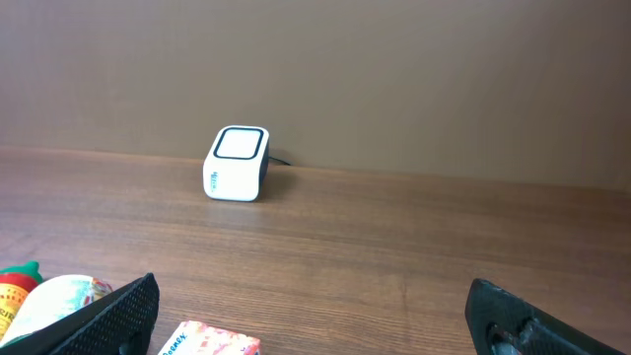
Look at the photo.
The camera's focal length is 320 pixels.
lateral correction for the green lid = left
